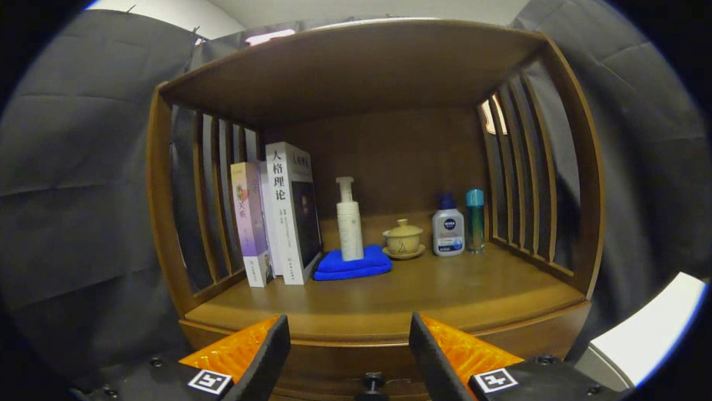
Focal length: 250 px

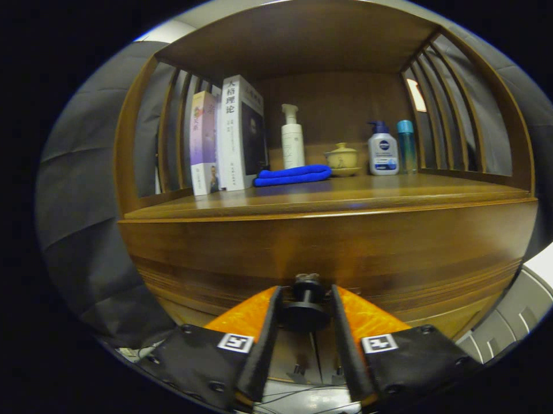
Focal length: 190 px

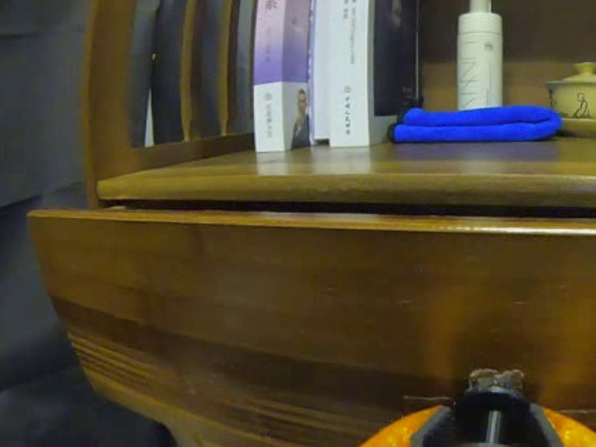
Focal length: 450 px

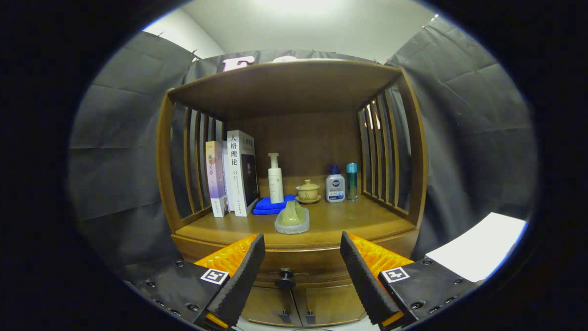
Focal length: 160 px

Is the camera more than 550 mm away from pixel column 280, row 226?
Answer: No.
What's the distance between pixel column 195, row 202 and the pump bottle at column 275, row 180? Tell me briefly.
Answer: Somewhere around 254 mm.
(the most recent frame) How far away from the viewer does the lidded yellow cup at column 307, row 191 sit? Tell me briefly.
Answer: The lidded yellow cup at column 307, row 191 sits about 493 mm away.
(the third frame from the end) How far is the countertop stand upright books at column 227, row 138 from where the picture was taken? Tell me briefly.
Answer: 305 mm or so.
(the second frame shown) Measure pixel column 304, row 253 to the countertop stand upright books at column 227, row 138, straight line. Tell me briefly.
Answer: They're about 269 mm apart.
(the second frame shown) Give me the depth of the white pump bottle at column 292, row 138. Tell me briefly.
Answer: It's 361 mm away.
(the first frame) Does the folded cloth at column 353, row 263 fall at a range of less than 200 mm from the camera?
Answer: No.
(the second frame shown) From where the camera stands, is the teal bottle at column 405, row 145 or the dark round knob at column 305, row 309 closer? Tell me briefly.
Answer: the dark round knob
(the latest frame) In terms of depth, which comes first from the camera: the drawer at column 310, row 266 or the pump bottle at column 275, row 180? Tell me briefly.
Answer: The drawer, I think.
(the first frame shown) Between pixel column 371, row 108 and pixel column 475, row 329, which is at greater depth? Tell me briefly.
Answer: I think pixel column 371, row 108.
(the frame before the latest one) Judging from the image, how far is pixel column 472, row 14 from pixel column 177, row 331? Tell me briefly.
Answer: I get 379 mm.
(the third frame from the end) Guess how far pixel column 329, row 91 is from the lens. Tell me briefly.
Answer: Around 396 mm.
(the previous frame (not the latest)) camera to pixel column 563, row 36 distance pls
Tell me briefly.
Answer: I'd estimate 392 mm.
